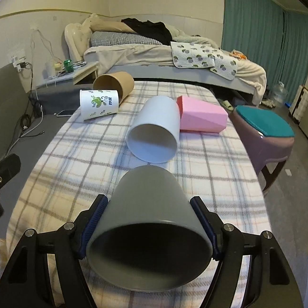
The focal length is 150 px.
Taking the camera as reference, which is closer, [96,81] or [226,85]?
[96,81]

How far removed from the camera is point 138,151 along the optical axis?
0.717 ft

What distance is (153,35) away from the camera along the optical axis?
1151 mm

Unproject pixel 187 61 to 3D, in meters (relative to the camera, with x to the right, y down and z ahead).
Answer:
(0.320, -0.864, 1.150)

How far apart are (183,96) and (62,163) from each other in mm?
237

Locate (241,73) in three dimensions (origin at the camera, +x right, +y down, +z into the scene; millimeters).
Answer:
(900, -831, 1125)

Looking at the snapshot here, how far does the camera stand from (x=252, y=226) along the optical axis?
14.5 cm

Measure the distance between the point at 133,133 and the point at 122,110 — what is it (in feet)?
0.520

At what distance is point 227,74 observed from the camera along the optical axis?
1.162 meters

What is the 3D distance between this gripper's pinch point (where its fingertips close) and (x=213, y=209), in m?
0.094

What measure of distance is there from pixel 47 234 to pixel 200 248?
96 mm

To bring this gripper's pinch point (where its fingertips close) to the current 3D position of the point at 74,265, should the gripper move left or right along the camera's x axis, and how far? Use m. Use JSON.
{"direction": "left", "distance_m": 0.031}

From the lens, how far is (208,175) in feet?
0.674

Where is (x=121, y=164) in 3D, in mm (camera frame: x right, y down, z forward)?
(-49, 15, 216)

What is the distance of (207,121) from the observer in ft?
0.804

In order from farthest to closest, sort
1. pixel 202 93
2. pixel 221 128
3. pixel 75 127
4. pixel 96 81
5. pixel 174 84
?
pixel 174 84 > pixel 202 93 > pixel 96 81 > pixel 75 127 > pixel 221 128

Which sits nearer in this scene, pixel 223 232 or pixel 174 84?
pixel 223 232

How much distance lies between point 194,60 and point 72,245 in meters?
1.486

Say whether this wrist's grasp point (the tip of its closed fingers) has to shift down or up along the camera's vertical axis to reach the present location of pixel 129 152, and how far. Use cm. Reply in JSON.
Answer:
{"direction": "up", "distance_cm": 4.3}

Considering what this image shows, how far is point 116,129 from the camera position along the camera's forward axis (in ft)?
0.912

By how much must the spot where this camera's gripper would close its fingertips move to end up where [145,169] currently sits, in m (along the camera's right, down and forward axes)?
(-0.005, -0.026, 0.013)

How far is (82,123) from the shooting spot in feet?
0.959

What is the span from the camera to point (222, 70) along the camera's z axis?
1.145 metres

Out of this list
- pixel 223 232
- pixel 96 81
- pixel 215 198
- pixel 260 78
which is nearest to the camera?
pixel 223 232

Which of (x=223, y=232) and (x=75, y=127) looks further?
(x=75, y=127)

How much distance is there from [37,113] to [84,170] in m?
0.856

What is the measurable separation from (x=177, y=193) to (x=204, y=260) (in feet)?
0.169
